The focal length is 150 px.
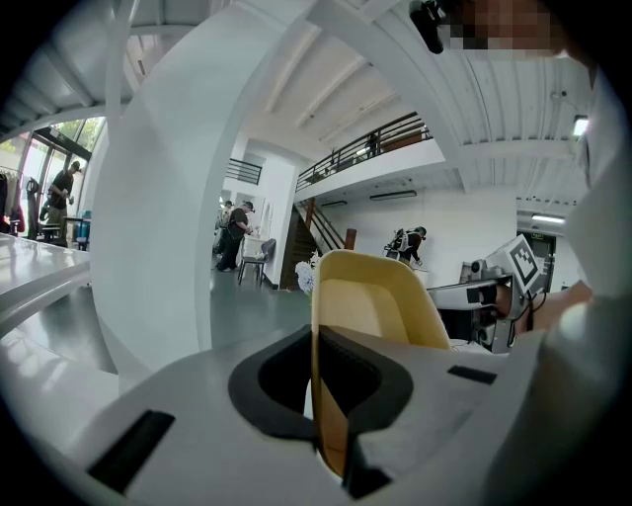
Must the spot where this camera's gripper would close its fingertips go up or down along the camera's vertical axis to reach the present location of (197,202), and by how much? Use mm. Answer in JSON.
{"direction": "up", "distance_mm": 131}

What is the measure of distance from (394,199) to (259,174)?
14.682 feet

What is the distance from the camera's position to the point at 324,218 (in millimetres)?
3873

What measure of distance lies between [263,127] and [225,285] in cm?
548.0

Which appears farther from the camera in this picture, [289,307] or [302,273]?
[289,307]

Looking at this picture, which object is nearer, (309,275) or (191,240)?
(191,240)

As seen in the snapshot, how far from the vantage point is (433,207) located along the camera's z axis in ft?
8.427

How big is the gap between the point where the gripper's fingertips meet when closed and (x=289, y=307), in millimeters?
1891

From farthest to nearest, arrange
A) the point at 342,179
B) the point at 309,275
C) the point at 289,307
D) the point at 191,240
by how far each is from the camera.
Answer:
the point at 342,179 > the point at 289,307 > the point at 309,275 > the point at 191,240

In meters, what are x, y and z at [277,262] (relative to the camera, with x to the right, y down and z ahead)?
(-0.598, 0.150, 2.310)

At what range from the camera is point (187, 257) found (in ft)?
0.625

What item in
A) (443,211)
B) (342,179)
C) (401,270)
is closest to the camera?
(401,270)

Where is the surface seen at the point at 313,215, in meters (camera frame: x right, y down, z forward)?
(-0.070, -1.110, 4.395)

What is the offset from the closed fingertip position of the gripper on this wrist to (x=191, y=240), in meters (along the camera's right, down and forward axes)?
(-0.201, -0.072, 0.081)

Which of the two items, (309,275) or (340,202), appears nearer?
(309,275)

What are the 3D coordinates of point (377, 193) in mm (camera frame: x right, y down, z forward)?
(1548, -1498, 3441)

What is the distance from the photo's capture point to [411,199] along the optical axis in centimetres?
293.9

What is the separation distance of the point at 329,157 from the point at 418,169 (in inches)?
114.00

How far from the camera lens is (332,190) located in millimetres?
3707

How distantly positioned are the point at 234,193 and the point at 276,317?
14.854ft

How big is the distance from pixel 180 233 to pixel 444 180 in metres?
3.698

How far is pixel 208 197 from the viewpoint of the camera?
22.9cm

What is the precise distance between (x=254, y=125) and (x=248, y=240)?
465.4 cm

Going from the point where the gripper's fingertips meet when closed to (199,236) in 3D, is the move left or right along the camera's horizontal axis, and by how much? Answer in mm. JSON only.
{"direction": "left", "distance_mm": 204}

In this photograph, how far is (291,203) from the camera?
2.274 m

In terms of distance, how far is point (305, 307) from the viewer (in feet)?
6.321

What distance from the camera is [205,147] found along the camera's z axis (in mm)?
175
